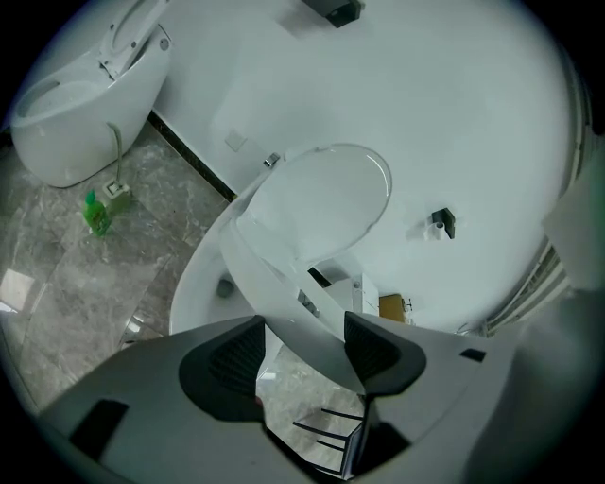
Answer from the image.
**500 mm — is the spot at 415,264 closer than that to the camera?**
No

**Along the viewing direction, how far away is the spot at 372,134?**
463 mm

**How far away from the viewer does the spot at 192,172 sit?**
694 mm

**From the camera, how far is the spot at 335,177?**
354 mm

**Of the spot at 432,302 and the spot at 342,219, is the latter farther from the camera?**
No

**Depth estimate for the spot at 387,225, please.**
751 mm

